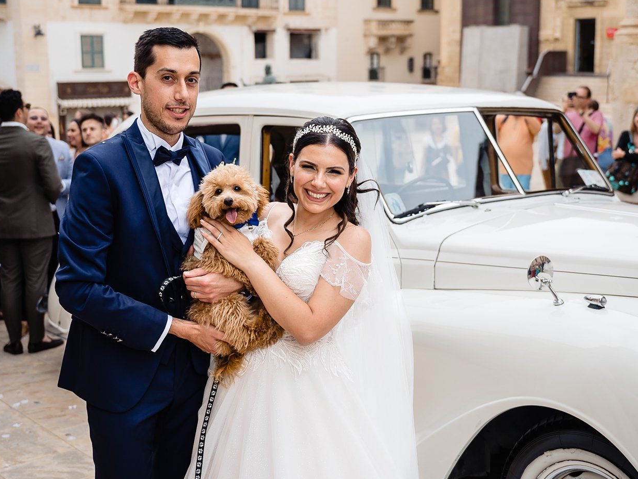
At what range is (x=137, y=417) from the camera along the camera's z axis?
2726 millimetres

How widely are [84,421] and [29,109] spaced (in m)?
4.37

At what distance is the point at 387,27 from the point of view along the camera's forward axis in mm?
45027

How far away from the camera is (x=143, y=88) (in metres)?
2.75

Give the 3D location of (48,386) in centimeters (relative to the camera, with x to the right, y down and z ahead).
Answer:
(-209, 114, 636)

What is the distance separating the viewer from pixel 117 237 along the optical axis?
2708 millimetres

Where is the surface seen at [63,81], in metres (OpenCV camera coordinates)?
(-11.45, -7.11, 36.70)

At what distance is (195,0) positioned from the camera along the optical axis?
39.1 m

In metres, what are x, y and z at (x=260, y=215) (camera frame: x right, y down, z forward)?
(-0.21, -0.09, 2.95)

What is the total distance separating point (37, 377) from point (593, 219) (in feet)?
15.0

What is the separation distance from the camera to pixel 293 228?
3122 mm

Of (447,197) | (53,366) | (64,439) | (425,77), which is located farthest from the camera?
(425,77)

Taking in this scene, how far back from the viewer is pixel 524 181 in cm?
470

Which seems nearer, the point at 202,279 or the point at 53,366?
the point at 202,279

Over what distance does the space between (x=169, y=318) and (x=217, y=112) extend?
246 centimetres

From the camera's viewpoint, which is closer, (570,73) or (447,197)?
(447,197)

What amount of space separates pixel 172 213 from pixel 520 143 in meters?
2.76

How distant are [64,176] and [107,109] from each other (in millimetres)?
30833

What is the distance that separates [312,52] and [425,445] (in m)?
41.7

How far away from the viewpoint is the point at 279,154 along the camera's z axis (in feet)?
15.1

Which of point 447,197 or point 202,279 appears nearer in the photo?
point 202,279

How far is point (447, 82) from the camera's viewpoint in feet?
113

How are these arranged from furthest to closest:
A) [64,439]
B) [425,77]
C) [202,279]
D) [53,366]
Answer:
[425,77]
[53,366]
[64,439]
[202,279]
